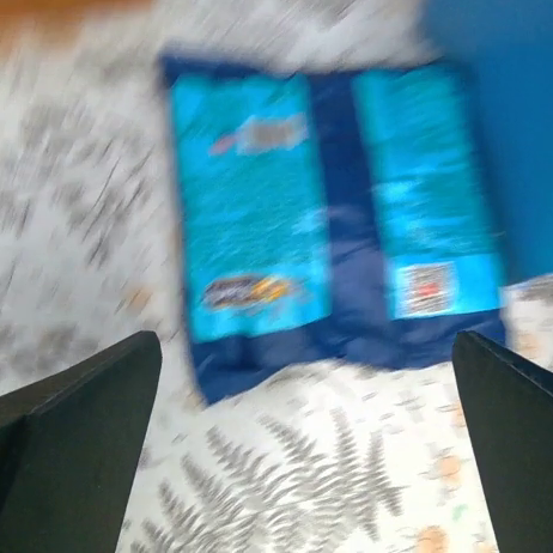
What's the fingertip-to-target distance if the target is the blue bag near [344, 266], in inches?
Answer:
5.0
